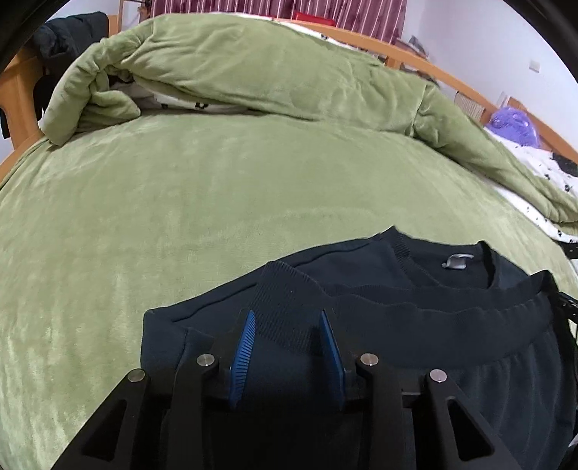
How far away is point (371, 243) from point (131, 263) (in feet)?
0.68

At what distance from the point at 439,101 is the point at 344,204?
1.592 ft

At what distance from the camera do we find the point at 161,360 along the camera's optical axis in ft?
0.32

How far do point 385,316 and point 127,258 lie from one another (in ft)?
0.69

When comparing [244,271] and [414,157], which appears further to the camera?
[414,157]

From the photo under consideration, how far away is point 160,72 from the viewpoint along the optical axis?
328 mm

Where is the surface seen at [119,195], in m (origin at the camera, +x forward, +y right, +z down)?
(0.218, -0.194, -0.051)

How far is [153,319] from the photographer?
0.405 ft

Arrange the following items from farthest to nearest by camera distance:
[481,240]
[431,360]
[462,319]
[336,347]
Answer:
[481,240], [462,319], [431,360], [336,347]

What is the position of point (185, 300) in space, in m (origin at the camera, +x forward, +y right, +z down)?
(0.151, -0.074, 0.045)

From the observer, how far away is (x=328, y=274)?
0.579 ft

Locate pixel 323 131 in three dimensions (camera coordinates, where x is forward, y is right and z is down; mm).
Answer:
(393, 61, -188)

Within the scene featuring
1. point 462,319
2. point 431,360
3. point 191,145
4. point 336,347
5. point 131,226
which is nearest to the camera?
point 336,347

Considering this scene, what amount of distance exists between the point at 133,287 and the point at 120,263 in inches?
1.19

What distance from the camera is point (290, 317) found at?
13.3cm

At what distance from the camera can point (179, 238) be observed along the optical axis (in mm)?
187

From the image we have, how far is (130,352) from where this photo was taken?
11.6 centimetres

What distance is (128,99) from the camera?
36.3cm

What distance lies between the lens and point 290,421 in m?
0.09

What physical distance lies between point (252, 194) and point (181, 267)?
0.356 feet

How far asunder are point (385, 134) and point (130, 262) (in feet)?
1.63

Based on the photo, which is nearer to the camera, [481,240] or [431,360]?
[431,360]

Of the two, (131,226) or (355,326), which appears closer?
(355,326)
